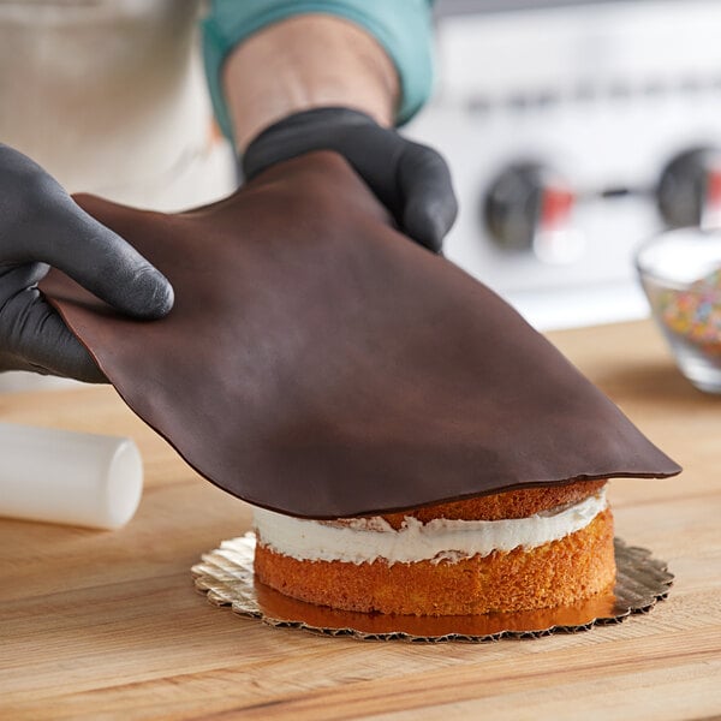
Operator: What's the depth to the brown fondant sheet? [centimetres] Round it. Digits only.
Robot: 90
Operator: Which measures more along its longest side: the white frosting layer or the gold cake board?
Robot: gold cake board
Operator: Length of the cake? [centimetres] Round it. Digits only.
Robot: 15
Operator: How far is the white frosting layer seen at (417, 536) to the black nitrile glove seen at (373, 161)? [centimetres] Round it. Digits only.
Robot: 25
